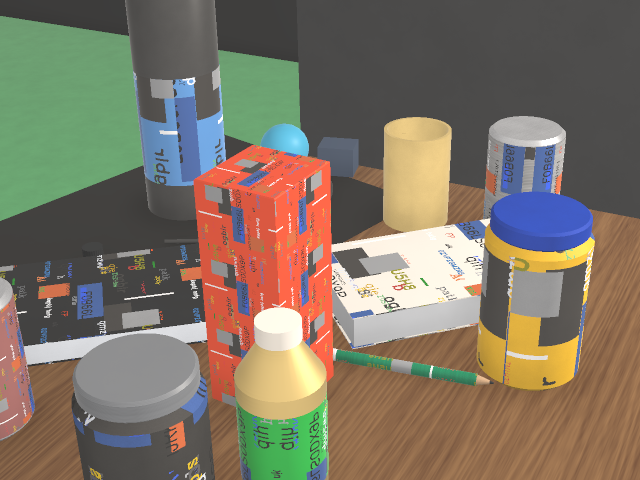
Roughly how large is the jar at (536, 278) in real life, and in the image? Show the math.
Real span ≈ 15.3 cm
Opposite edges: (526, 390), (544, 192)
Apparent span = √((544 − 526)² + (390 − 192)²) = 199 px
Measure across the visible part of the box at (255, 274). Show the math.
Real span ≈ 9.7 cm
Opposite edges: (202, 279), (331, 268)
Apparent span = √((331 − 202)² + (279 − 268)²) = 129 px
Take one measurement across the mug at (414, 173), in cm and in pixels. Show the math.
Real span ≈ 6.5 cm
Opposite edges: (384, 173), (449, 175)
Apparent span = √((449 − 384)² + (175 − 173)²) = 65 px
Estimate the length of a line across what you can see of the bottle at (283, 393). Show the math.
Real span ≈ 5.7 cm
Opposite edges: (235, 395), (326, 392)
Apparent span = √((326 − 235)² + (395 − 392)²) = 91 px
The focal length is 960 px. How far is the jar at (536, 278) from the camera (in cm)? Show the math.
Depth = focal length × real span / apparent span = 960 × 15.3 / 199 = 73.8 cm
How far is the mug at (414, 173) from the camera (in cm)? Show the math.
Depth = focal length × real span / apparent span = 960 × 6.5 / 65 = 96.0 cm
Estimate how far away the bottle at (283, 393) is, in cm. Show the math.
Depth = focal length × real span / apparent span = 960 × 5.7 / 91 = 60.1 cm
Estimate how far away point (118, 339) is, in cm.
60.6
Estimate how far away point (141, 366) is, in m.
0.580
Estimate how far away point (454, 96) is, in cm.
135.7
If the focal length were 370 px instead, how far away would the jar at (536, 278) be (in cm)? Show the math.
Depth = focal length × real span / apparent span = 370 × 15.3 / 199 = 28.4 cm
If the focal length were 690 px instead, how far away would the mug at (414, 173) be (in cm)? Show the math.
Depth = focal length × real span / apparent span = 690 × 6.5 / 65 = 69.0 cm
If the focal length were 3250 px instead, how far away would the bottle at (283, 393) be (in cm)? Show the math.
Depth = focal length × real span / apparent span = 3250 × 5.7 / 91 = 203.6 cm
